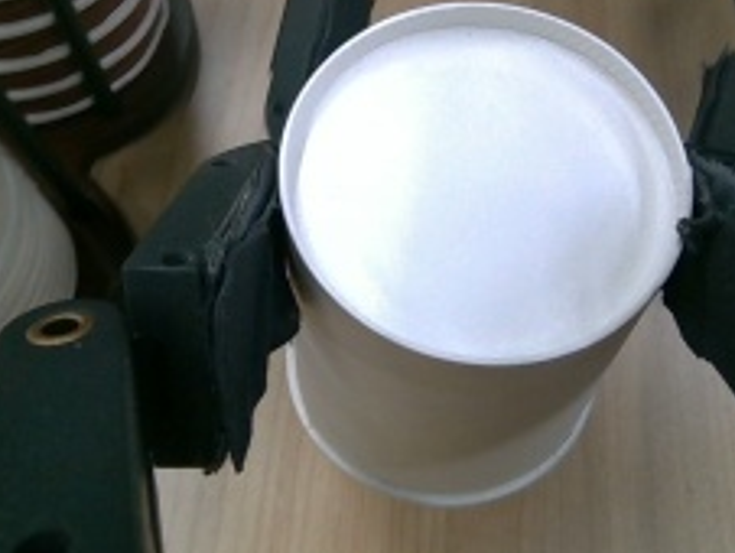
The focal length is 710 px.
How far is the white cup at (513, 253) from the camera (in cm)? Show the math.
Real size ≈ 4.8 cm
Edge pixels: (297, 253), (678, 253)
Size in the image = 678 − 297 = 381 px
Depth = focal length × real size ÷ size in the image = 710 × 4.8 ÷ 381 = 8.9 cm
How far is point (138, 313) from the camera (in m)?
0.073
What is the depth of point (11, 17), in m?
0.191
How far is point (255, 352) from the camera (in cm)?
8.7
